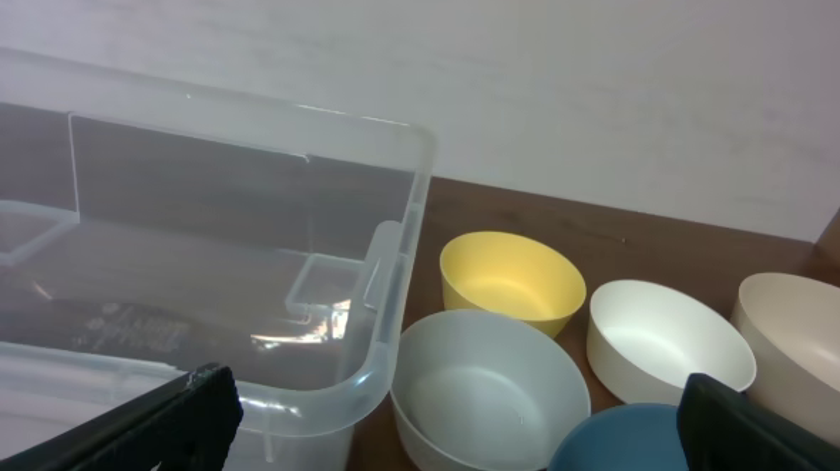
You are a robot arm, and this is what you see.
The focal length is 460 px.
In this picture, the container at column 662, row 339 is left of the gripper or right? Return JSON. Answer: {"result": "right"}
how far ahead of the gripper tips is the container at column 662, row 339 along its axis
In mm, please. Return JSON. Answer: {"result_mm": 244}
Left/right offset of the bowl at column 491, row 403 with respect to the end effector in mm? Return JSON. Positive means left. Answer: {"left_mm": -26}
Project the fingertip-to-bowl at column 491, row 403 vector onto the approach axis: how long is it in mm? Return JSON. Answer: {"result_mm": 160}
